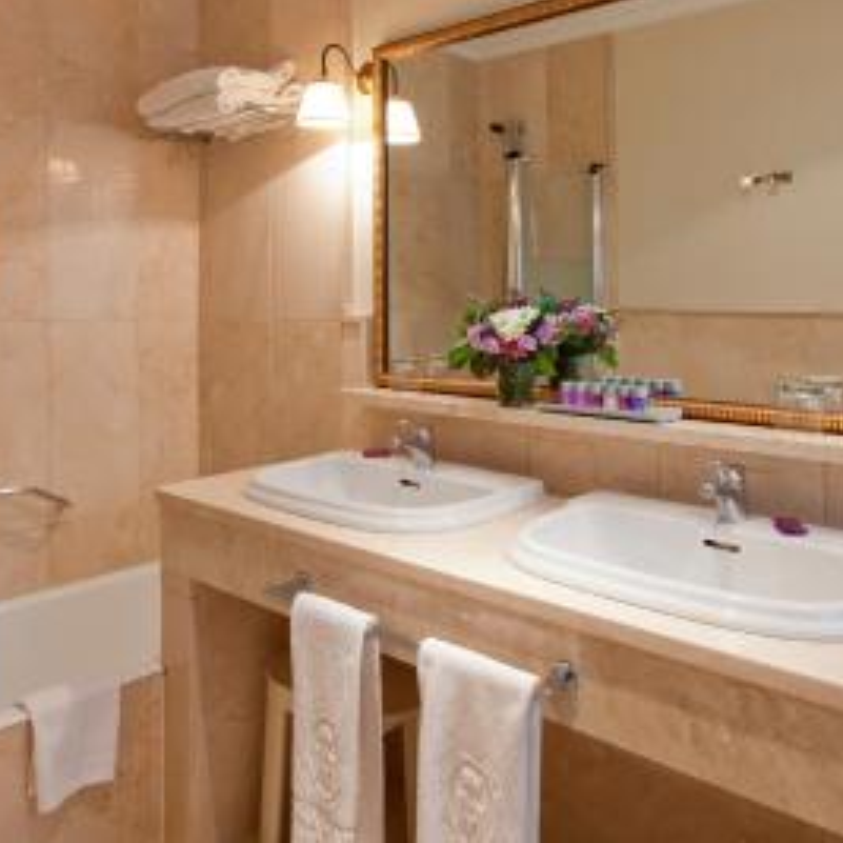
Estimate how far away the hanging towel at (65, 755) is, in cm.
193.6
